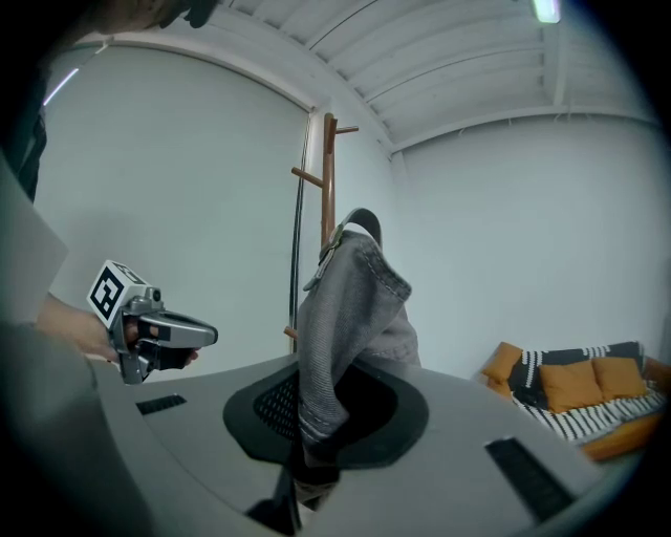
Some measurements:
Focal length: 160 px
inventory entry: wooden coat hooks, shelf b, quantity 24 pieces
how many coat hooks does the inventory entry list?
the entry lists 24 pieces.
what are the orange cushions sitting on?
they're on the sofa, next to a black and white striped throw.
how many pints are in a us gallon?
there are 8 pints in a us gallon.
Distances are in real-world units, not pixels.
Distance, the point at (412,263) to the point at (255,321)?
around 52.5 in
Can you tell how far the coat stand @ (328,167) is from the camera?
around 14.4 in
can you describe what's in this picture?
it's a white room seen through a wide-angle lens, with grey clothing and a cap hanging near a wooden coat rack, a hand holding a gripper device with a marker cube on the left, and a sofa with orange cushions on the right.
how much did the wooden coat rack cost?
i can't tell the price of the coat rack from a photo.
